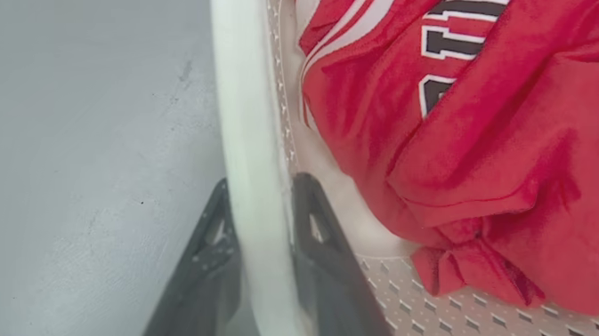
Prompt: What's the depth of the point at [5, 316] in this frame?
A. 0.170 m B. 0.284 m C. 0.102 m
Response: B.

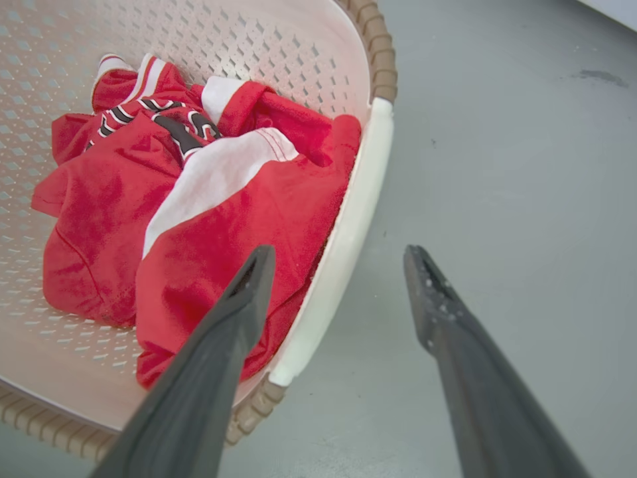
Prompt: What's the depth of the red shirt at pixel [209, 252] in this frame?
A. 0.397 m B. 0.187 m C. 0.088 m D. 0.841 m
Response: B.

